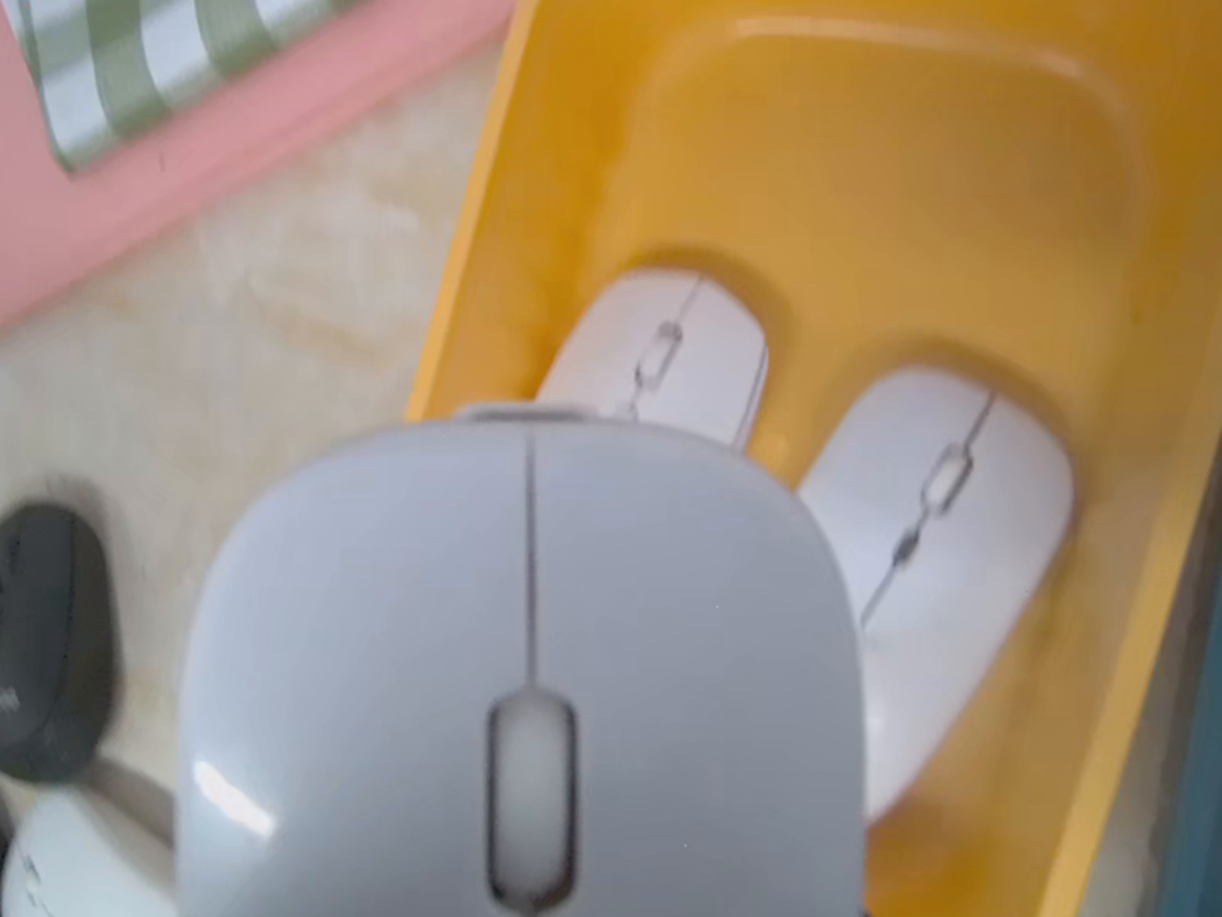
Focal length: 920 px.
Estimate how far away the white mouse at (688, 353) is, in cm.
24.5
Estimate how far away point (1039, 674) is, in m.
0.220
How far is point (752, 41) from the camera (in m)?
0.255
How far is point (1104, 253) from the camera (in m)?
0.223
